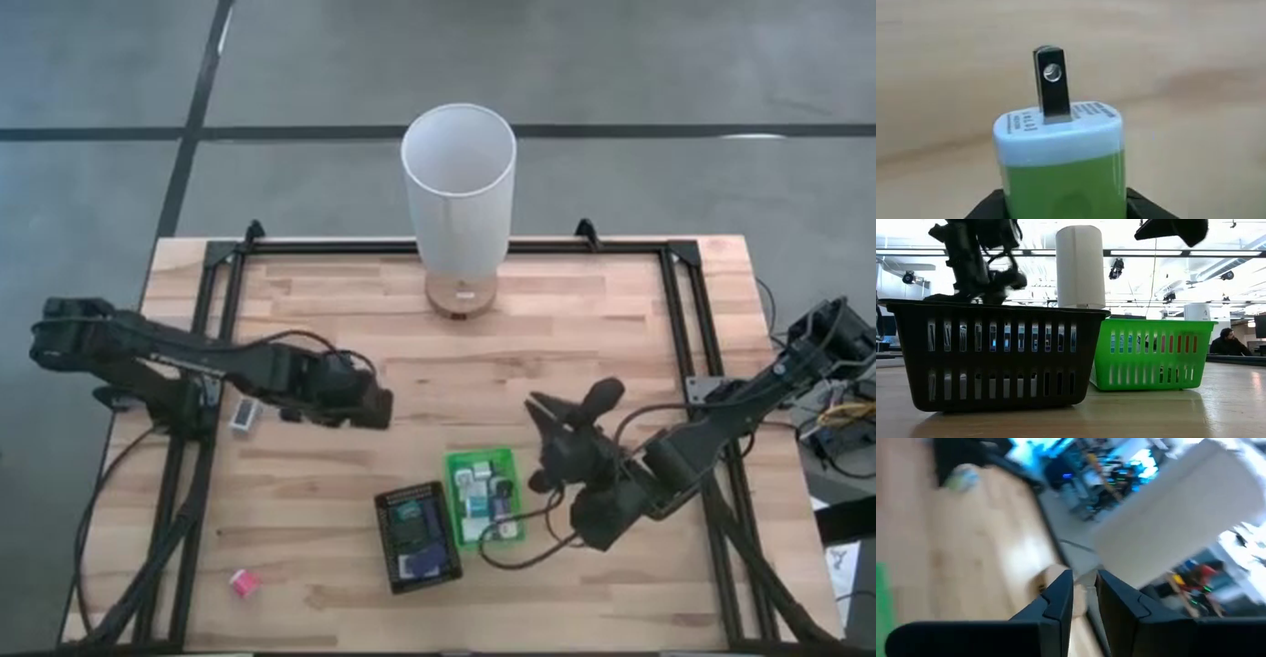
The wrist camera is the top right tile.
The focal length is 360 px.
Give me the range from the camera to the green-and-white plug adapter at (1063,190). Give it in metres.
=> 0.075m, roughly.
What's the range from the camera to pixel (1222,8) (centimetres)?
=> 19.8cm, roughly.
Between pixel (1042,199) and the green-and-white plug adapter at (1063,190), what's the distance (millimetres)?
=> That's roughly 5mm.
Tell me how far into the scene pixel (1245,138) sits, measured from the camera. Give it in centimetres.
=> It's roughly 21.4cm from the lens.
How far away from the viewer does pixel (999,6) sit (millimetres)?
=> Pixel (999,6) sits about 154mm away.
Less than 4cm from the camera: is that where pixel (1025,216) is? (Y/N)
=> N
